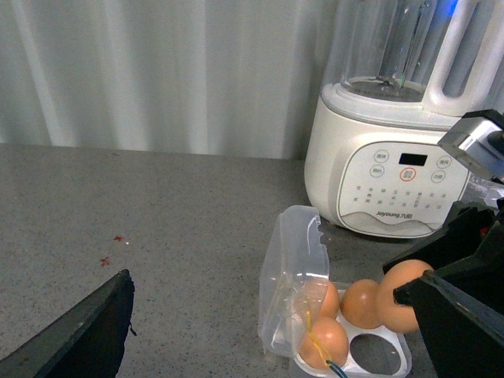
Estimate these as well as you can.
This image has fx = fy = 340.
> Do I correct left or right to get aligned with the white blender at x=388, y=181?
right
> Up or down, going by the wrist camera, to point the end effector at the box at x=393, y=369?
down
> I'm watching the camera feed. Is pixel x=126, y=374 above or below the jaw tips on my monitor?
below
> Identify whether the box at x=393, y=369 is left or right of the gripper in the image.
right
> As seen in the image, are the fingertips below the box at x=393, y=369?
no
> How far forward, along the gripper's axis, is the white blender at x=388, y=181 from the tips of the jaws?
0.304 metres
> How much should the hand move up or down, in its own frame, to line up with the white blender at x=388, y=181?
0.109 metres down
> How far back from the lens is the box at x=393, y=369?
0.285 metres
